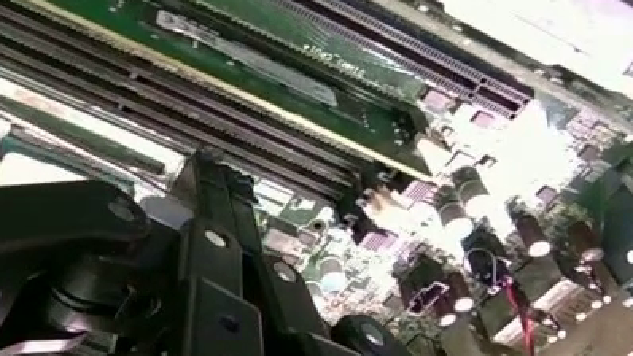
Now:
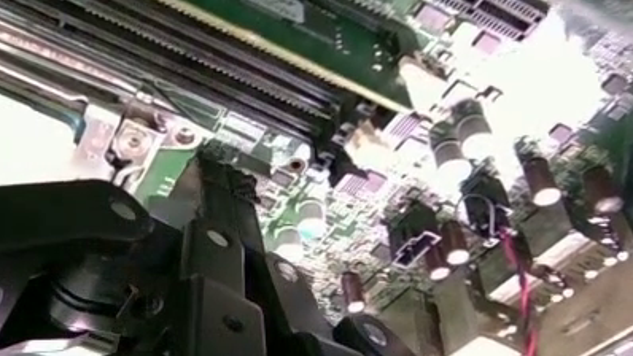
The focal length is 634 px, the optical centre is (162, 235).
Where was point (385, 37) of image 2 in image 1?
[399, 116]
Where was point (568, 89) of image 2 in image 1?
[550, 157]
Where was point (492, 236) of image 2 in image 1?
[494, 284]
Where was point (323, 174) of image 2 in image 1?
[346, 233]
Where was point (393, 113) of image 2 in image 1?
[411, 179]
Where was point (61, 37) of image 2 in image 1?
[117, 118]
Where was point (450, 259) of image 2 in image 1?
[457, 307]
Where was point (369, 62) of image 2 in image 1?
[391, 138]
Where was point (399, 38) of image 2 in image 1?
[412, 117]
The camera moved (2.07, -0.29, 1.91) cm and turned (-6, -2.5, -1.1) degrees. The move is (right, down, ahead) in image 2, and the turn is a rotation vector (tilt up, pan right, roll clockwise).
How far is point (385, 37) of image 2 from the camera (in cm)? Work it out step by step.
Match in image 1: (399, 116)
Lens distortion: small
Corrected for the turn = (399, 116) rotated by (6, 2.5, 1.1) degrees = (441, 48)
Parallax in x = 441 - 385 = 56 px
Pixels from centre = 441 - 162 = 279 px
Depth = (focal length * move right - pixels from centre * move ahead) / parallax = (634 * 2.07 - 279 * 1.91) / 56 = (1312.38 - 532.89) / 56 = 779.49 / 56 = 13.9 cm
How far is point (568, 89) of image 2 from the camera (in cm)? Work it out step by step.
Match in image 1: (550, 157)
Lens distortion: small
Corrected for the turn = (550, 157) rotated by (6, 2.5, 1.1) degrees = (599, 93)
Parallax in x = 599 - 568 = 31 px
Pixels from centre = 599 - 162 = 437 px
Depth = (focal length * move right - pixels from centre * move ahead) / parallax = (634 * 2.07 - 437 * 1.91) / 31 = (1312.38 - 834.67) / 31 = 477.71 / 31 = 15.4 cm
